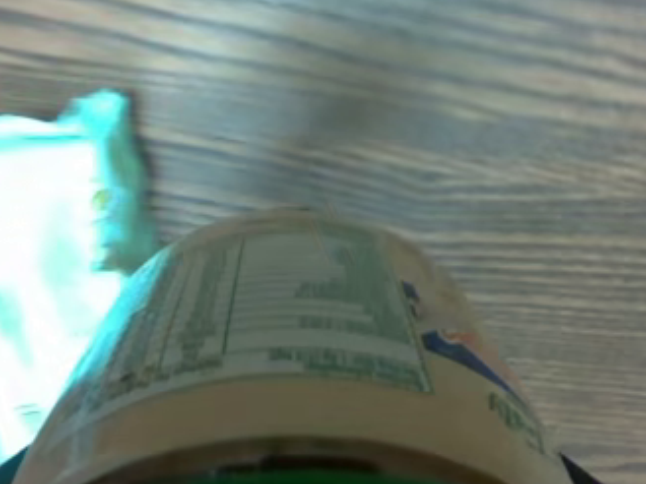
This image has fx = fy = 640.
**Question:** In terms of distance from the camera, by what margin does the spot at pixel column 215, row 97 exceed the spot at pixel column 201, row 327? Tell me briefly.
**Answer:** Roughly 12.2 cm.

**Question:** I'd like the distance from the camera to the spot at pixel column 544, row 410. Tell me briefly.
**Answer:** Estimated at 22.4 cm.

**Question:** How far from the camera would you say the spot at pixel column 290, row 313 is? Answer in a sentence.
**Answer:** I'd say 7.4 cm.

